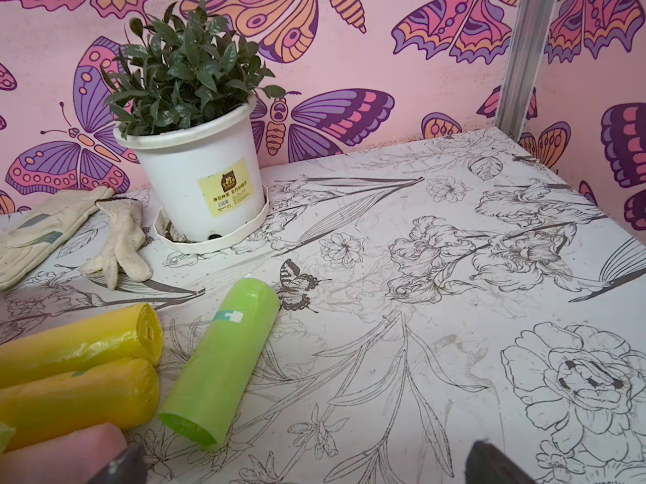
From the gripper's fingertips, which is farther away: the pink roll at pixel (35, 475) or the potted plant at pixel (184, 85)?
The potted plant
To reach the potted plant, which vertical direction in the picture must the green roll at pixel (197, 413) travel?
Up
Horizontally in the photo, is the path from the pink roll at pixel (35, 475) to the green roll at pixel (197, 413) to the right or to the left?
Right
